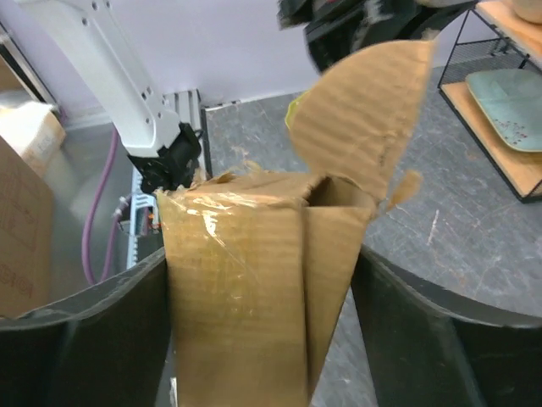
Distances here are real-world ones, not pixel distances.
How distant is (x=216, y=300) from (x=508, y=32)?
0.59 meters

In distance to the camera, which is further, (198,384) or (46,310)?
(198,384)

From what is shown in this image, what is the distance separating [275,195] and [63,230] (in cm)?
53.0

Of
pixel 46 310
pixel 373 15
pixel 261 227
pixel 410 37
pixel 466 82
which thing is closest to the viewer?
pixel 46 310

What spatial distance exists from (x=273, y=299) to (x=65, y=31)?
31.5 cm

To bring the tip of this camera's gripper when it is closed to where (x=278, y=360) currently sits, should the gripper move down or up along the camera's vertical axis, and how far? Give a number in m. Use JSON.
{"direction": "down", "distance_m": 0.034}

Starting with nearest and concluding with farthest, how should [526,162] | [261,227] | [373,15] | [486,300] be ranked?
1. [261,227]
2. [373,15]
3. [486,300]
4. [526,162]

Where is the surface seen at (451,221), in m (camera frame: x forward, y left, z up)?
(0.485, -0.269, -0.026)

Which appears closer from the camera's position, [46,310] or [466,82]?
[46,310]

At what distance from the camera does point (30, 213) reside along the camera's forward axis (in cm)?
47.2

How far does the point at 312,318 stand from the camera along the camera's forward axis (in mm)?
116

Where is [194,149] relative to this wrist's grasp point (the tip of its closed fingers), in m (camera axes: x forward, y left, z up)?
(0.294, 0.098, 0.094)

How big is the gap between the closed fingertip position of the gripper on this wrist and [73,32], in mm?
282

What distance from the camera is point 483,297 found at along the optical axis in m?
0.42

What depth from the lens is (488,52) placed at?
762 mm

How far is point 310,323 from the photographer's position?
0.12 metres

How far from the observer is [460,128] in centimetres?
59.8

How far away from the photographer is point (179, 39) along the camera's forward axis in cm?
64.0

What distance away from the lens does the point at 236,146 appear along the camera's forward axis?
61.4 cm

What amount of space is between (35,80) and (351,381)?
2.390ft

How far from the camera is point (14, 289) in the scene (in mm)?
394

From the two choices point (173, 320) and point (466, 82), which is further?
point (466, 82)

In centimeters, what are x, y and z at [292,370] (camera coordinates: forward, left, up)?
(11.6, -0.8, -5.8)

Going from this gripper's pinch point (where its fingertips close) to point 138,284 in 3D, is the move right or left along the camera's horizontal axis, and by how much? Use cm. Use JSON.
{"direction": "left", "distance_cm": 4.1}

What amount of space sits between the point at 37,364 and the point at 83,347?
1.5 centimetres

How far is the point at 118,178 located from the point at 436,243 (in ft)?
1.74

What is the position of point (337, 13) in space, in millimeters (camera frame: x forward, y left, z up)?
(170, -35, 99)
